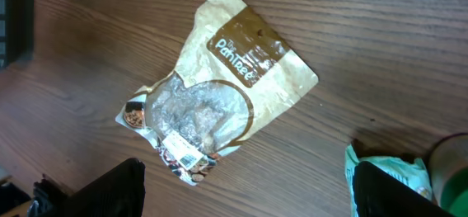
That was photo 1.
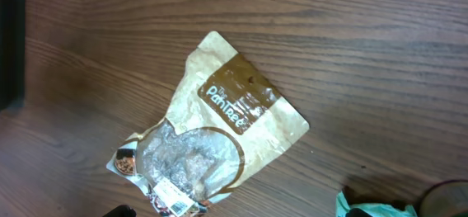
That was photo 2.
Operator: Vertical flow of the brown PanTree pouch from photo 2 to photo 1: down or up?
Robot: up
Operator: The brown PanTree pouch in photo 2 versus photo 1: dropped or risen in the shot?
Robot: dropped
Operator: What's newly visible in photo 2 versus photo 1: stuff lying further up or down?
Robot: up
